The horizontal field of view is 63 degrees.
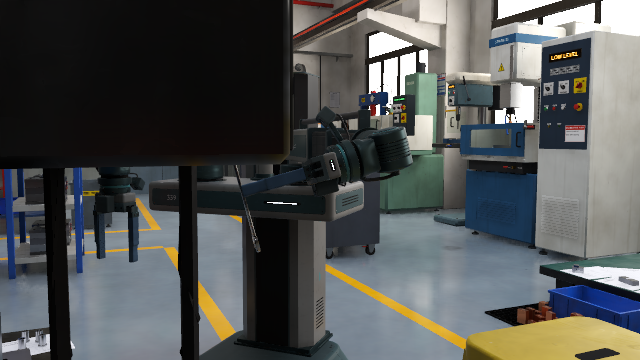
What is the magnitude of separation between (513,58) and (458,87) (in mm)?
1127

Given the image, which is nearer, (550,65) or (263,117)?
(263,117)

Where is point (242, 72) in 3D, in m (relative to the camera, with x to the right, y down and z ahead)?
(-0.055, -0.076, 0.372)

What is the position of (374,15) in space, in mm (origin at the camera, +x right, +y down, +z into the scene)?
(696, -2101, 6733)

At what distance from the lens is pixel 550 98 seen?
4.211 m

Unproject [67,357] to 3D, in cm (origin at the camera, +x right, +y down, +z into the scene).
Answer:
(-29.7, 20.9, 62.0)

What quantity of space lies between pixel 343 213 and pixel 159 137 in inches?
43.91

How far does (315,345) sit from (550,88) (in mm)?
3347

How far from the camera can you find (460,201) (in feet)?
24.086

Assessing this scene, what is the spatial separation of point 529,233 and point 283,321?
344.8 centimetres

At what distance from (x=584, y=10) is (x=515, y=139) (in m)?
2.134

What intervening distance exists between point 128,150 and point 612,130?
14.207 feet

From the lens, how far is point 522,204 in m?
4.634

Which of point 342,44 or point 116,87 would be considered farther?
point 342,44

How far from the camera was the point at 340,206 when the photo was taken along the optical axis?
1.419 meters

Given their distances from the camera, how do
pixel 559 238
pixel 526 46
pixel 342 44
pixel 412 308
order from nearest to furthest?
pixel 412 308
pixel 559 238
pixel 526 46
pixel 342 44

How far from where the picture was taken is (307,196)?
1.392m

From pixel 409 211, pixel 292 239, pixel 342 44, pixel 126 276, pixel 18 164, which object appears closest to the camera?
pixel 18 164

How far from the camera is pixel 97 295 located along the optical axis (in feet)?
10.568

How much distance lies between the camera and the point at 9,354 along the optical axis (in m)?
1.901

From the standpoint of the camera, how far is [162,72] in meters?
0.351

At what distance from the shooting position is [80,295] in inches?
126.80

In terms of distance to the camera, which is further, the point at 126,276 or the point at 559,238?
the point at 559,238
